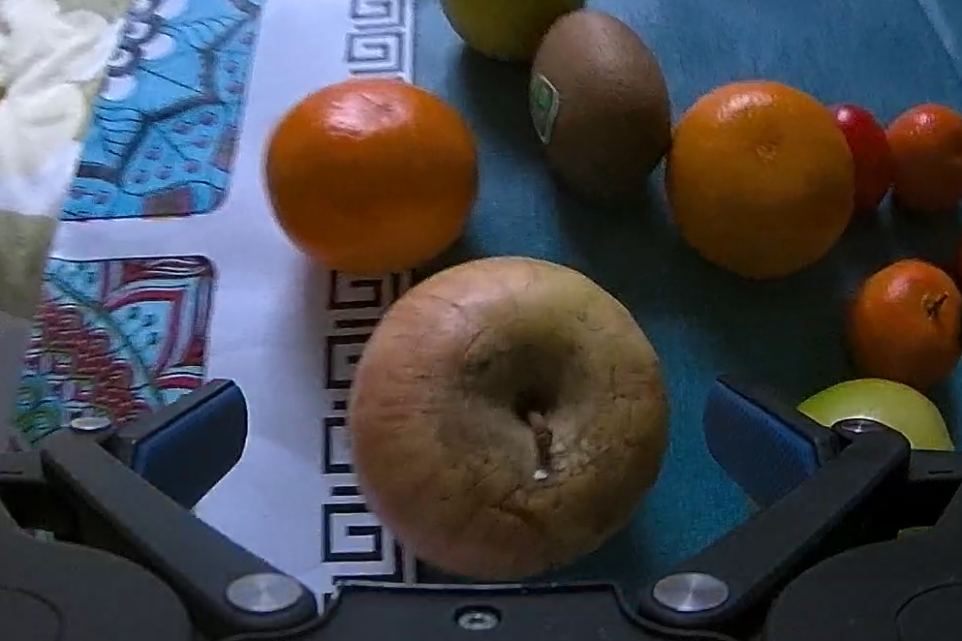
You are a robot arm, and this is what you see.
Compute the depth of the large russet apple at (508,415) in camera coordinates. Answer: Looks like 14.1 centimeters.
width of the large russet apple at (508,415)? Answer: 7.0 centimeters or so.
